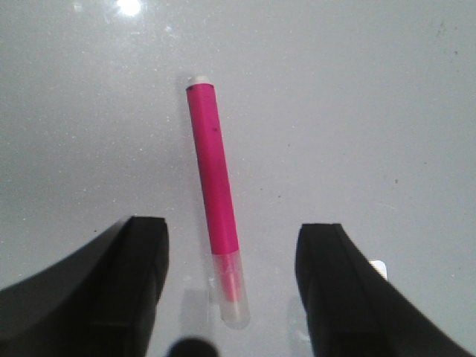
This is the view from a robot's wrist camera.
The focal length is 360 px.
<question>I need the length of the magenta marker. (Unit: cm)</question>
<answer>14.4 cm</answer>
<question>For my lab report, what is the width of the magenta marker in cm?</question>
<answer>1.5 cm</answer>
